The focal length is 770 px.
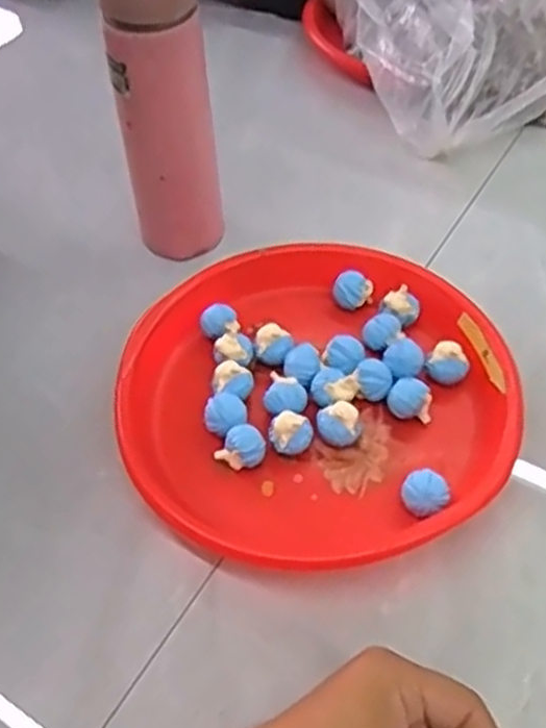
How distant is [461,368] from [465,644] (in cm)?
17.7

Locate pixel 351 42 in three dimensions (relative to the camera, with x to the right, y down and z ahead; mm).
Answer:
(76, -311, 747)

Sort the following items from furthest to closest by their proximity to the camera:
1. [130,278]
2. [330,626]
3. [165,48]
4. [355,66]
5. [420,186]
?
[355,66], [420,186], [130,278], [165,48], [330,626]

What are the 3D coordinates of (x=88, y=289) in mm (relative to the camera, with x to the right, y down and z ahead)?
(-146, -59, 607)

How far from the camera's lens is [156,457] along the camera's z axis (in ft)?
1.599

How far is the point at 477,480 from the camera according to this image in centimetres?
45.8

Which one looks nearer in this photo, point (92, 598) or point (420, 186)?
point (92, 598)

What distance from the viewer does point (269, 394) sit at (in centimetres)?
50.8

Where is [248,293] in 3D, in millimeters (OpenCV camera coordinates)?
(-18, -52, 572)

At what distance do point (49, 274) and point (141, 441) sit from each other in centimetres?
20.0

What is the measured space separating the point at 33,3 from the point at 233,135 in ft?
1.177

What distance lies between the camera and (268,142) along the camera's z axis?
2.464 feet

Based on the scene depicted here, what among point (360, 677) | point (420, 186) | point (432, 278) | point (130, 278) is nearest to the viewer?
point (360, 677)

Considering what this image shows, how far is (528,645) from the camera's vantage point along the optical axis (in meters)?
0.429

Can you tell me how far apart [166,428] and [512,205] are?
353 mm

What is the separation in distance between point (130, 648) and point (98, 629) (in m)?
0.023

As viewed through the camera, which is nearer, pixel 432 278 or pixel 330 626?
pixel 330 626

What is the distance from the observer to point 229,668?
42.6cm

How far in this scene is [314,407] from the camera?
512 mm

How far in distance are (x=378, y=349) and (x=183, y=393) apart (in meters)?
0.137

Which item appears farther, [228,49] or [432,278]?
[228,49]

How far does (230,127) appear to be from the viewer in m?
0.758

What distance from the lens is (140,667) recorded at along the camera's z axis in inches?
16.71
